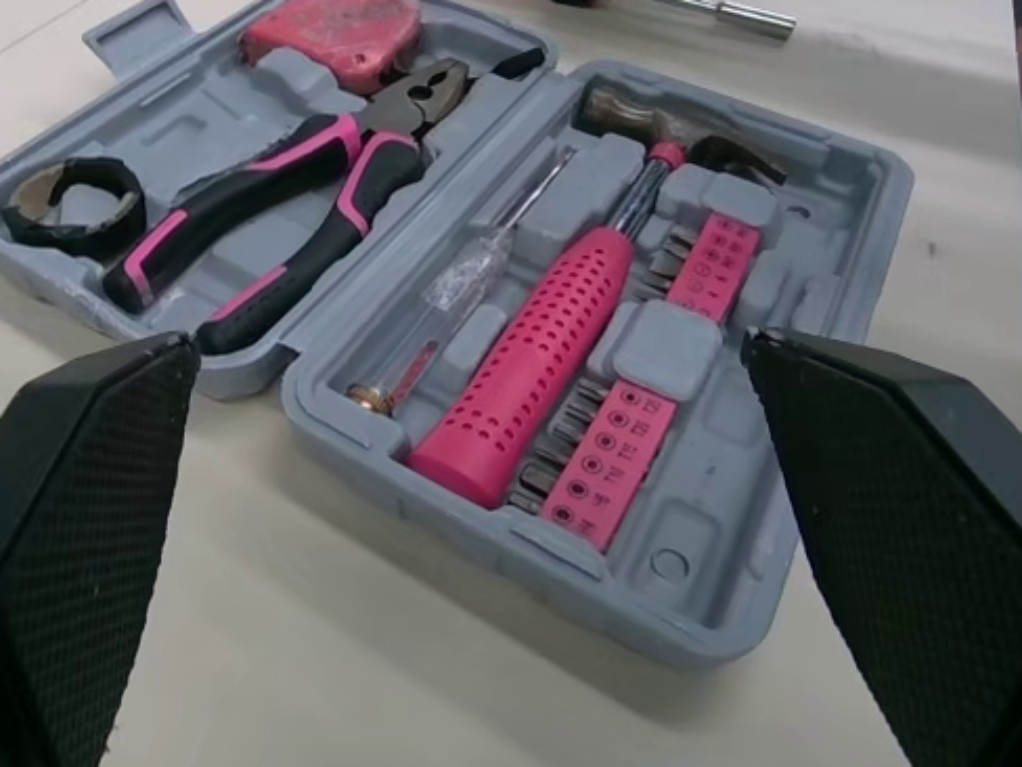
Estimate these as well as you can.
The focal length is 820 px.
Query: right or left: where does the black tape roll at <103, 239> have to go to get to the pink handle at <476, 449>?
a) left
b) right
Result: b) right
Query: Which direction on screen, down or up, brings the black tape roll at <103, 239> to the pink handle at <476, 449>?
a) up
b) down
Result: b) down
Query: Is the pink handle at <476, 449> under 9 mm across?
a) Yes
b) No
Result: b) No
